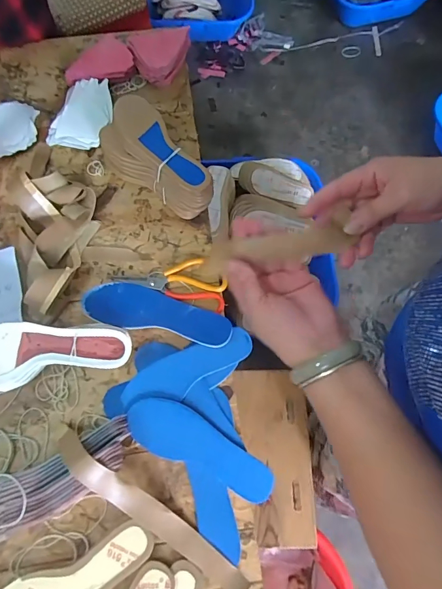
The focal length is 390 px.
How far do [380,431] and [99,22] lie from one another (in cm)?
135.3

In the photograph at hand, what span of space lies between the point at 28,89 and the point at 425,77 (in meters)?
1.72

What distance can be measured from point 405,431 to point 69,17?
4.486ft

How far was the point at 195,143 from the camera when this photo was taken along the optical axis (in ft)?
2.40

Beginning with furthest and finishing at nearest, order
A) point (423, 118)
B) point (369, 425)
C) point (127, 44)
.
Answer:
point (423, 118)
point (127, 44)
point (369, 425)

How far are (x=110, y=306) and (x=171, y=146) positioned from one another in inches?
10.96

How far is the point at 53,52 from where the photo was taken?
2.529 ft

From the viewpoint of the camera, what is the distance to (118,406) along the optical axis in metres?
0.60

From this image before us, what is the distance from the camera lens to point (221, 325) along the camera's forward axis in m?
0.62

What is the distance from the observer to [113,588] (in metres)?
0.55

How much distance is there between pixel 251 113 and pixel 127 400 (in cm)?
142.0

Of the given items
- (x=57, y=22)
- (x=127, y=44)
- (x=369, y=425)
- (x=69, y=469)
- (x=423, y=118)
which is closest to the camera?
(x=369, y=425)

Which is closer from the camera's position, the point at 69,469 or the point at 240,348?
the point at 69,469

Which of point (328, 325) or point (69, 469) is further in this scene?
point (69, 469)

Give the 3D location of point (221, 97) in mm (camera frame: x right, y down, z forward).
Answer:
(0, -889, 1634)

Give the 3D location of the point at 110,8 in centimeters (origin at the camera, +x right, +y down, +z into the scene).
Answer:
(-35.4, -91.4, 112.2)

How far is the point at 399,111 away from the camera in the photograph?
1643 millimetres

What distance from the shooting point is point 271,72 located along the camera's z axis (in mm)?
1679

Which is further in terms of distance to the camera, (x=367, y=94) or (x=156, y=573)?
(x=367, y=94)

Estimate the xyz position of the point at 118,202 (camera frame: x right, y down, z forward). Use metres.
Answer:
(-0.192, -0.174, 0.698)

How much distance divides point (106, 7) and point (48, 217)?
88.9 centimetres

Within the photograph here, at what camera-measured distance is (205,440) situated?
591 millimetres

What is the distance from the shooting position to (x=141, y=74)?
0.76 m
